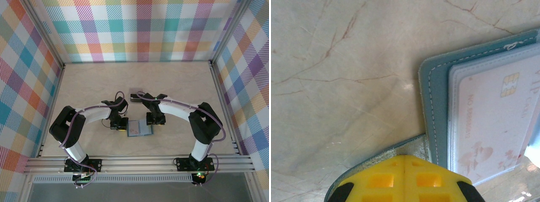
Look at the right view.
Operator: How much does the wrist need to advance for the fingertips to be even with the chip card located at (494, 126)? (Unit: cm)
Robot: 0.6 centimetres.
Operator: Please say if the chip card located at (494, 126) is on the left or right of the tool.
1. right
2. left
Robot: 1
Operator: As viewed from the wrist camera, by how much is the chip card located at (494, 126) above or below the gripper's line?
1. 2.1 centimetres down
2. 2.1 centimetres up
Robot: 2
